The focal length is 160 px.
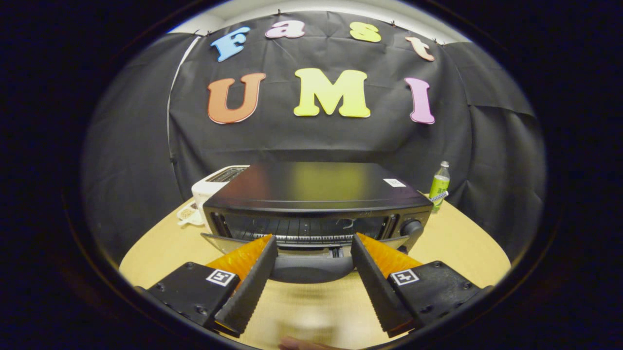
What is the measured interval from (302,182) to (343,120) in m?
0.515

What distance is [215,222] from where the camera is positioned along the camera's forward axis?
0.575 feet

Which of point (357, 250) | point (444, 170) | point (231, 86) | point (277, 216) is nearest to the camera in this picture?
point (357, 250)

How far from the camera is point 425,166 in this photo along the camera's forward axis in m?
0.715

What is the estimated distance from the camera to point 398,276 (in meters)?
0.062

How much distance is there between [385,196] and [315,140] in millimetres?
522

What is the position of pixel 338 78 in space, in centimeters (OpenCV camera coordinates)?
(10.2, -52.2, 58.5)

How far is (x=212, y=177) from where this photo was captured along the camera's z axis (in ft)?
1.128

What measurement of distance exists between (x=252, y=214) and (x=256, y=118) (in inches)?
23.36

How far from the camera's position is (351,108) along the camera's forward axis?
24.93 inches

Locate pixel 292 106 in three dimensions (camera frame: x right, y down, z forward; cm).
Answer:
(-10.1, -35.1, 61.4)

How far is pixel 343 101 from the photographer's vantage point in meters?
0.624

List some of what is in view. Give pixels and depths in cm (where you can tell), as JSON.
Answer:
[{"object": "wire rack", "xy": [306, 238]}, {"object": "white slot toaster", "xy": [214, 182], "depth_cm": 30.4}, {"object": "black toaster oven", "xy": [316, 187], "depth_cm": 23.5}, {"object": "small pale dish", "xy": [189, 215], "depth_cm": 36.0}, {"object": "green bottle", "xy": [439, 187], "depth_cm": 39.7}]

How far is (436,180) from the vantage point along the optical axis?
40.9 centimetres

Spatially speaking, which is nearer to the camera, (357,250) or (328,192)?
(357,250)

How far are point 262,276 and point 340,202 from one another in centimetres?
13.1

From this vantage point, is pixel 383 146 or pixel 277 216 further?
pixel 383 146

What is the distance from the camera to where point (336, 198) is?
0.201 meters
